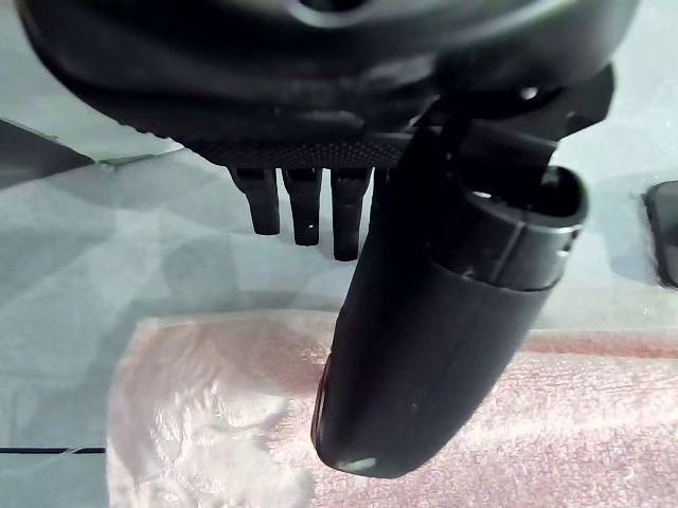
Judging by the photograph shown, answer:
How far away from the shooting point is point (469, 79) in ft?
0.149

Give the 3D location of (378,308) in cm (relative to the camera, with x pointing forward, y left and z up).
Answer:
(6.4, -0.5, -0.8)

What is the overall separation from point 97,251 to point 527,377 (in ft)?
1.027

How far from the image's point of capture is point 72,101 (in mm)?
167

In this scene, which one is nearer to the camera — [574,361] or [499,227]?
[499,227]

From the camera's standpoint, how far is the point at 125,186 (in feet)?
0.815

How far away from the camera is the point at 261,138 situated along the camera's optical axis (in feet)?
0.196

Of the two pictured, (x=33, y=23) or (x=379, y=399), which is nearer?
(x=33, y=23)

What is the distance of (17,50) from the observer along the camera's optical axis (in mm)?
130

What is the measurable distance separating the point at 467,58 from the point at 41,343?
350 millimetres

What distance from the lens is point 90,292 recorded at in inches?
9.76

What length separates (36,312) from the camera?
0.258 meters

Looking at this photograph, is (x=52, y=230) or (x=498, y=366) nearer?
(x=498, y=366)

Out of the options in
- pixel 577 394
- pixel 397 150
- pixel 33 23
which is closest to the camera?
pixel 33 23

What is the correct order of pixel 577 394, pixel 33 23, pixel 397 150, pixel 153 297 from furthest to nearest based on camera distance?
pixel 153 297
pixel 577 394
pixel 397 150
pixel 33 23

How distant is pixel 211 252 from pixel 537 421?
0.229 meters

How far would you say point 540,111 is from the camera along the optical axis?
0.159ft

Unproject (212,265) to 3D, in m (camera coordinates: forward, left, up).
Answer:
(0.228, 0.101, 0.002)

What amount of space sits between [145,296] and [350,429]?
222 mm

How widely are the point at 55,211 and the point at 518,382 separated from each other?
36.3 centimetres

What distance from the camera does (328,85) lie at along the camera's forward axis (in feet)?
0.152

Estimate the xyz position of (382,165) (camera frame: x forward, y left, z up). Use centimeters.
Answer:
(7.1, -0.6, 2.3)
